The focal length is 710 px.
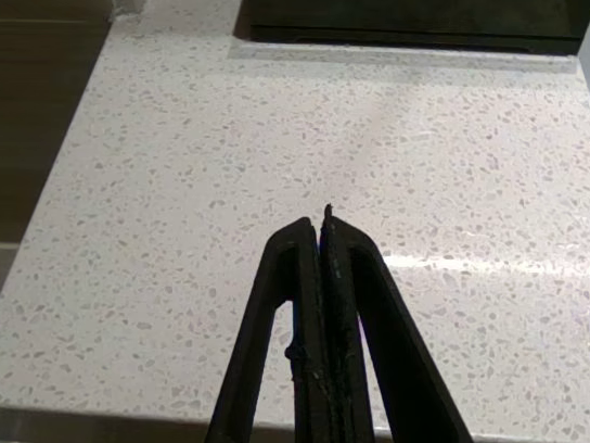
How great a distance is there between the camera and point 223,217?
37.2cm

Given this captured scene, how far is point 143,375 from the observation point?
1.012ft

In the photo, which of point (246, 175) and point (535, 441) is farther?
point (246, 175)

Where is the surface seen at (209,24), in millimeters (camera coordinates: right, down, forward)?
(-59, -135, 499)

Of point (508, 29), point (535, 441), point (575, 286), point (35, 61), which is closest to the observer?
point (535, 441)

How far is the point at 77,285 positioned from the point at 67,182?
0.242 feet

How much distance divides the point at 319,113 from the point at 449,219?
0.109 meters

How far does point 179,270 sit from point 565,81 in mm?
271

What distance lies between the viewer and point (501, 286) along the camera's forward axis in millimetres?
341

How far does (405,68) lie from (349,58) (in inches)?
1.44

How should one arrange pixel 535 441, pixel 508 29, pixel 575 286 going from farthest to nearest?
pixel 508 29 > pixel 575 286 > pixel 535 441

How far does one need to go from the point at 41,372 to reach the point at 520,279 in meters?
0.229

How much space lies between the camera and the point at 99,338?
0.321 m

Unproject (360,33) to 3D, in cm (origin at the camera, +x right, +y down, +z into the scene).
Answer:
(4.2, -12.1, 47.1)

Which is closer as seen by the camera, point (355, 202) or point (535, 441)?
point (535, 441)

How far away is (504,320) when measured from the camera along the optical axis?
32.8 cm

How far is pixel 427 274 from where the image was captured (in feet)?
1.138

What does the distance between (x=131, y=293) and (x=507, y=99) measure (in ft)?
0.838

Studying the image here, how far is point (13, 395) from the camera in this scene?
0.301 meters

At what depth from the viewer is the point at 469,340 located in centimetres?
32.0

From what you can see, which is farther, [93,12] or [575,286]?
[93,12]

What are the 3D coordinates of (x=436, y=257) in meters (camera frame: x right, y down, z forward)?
(0.070, 0.019, 0.353)

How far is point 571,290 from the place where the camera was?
339mm
